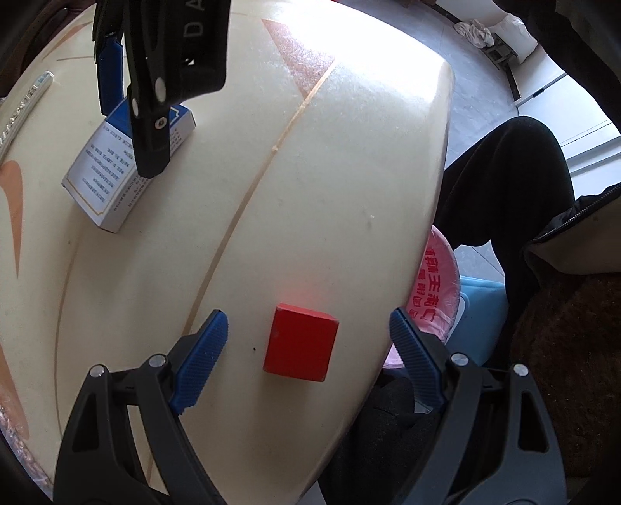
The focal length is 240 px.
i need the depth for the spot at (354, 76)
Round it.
16 cm

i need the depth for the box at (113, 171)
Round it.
9 cm

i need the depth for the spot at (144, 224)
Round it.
12 cm

